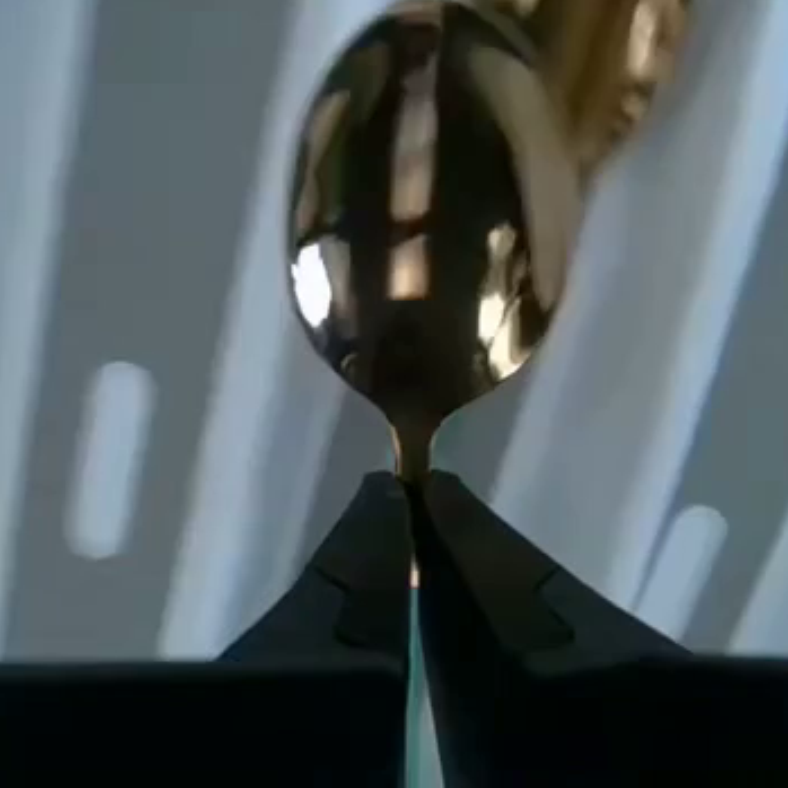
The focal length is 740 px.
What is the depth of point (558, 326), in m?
0.14
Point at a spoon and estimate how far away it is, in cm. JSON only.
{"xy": [443, 163], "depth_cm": 9.5}
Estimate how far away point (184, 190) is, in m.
0.14
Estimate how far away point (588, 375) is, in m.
0.14
